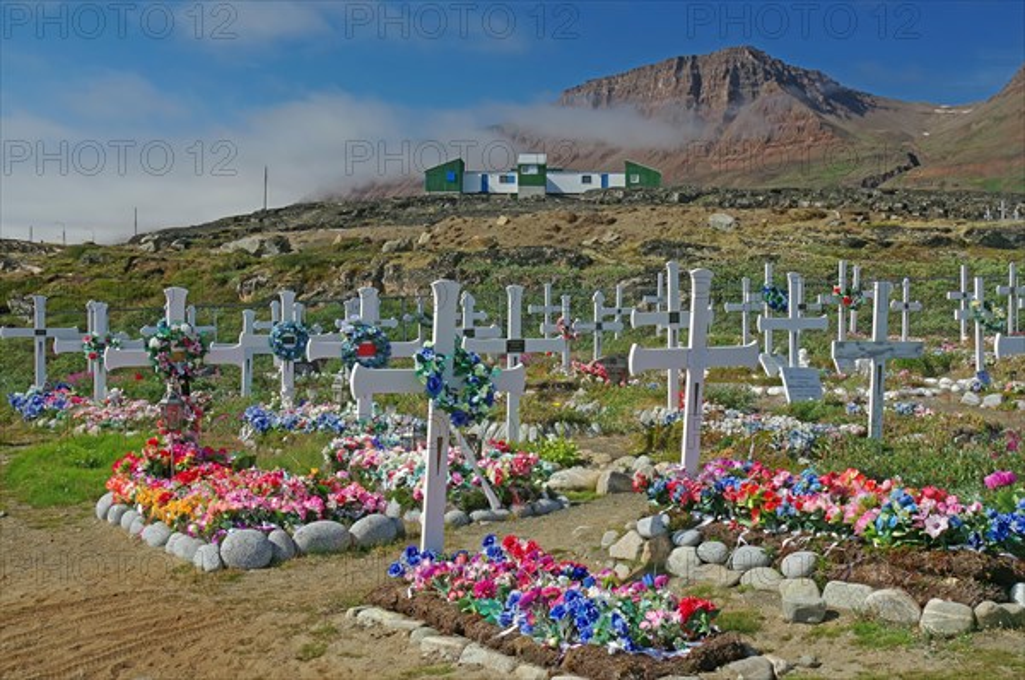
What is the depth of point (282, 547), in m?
9.66
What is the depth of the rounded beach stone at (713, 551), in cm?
852.3
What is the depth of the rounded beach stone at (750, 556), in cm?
827.3
